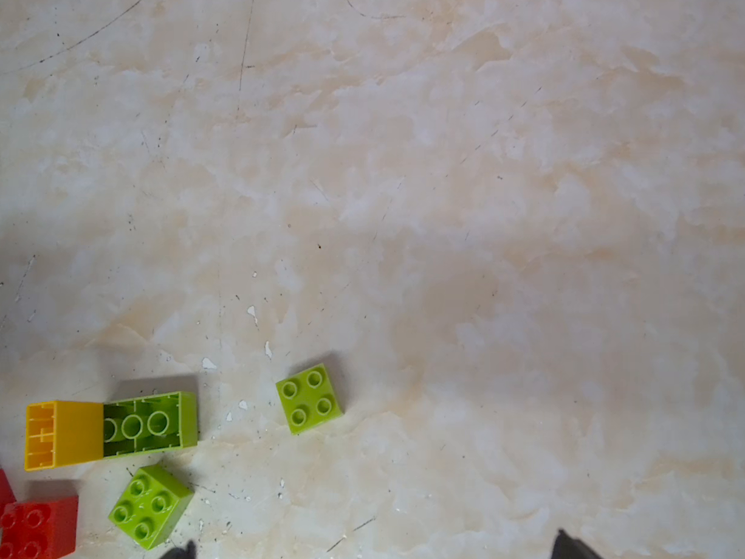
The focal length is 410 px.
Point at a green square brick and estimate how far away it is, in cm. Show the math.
Pixel: (146, 513)
Opposite edges: (125, 490), (176, 522)
Apparent size = sqrt((176 - 125)**2 + (522 - 490)**2) = 60 px
Real size ~ 3.4 cm
Distance from the camera = focal length * real size / apparent size = 410 * 3.4 / 60 = 23.2 cm
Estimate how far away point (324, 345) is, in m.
0.272
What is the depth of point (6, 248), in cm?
29.7
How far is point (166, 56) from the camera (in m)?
0.320
